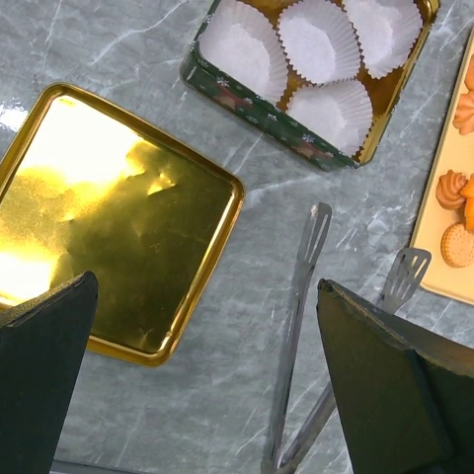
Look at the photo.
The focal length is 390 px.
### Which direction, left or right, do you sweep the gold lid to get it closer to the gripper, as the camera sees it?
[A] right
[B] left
A

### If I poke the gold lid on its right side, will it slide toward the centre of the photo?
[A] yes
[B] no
B

